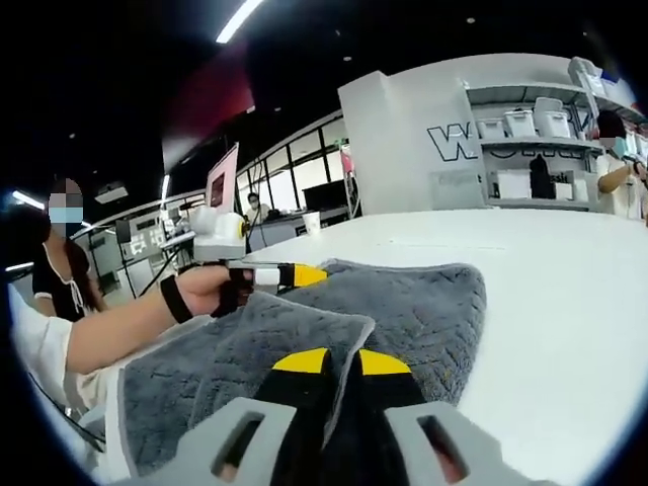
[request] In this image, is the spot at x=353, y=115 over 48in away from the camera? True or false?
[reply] true
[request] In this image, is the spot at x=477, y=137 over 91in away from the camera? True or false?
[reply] false
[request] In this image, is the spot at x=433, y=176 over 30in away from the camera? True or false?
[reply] true
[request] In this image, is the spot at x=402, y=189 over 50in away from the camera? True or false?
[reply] true
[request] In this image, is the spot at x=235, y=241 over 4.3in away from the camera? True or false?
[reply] true
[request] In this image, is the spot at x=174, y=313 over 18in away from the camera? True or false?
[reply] false
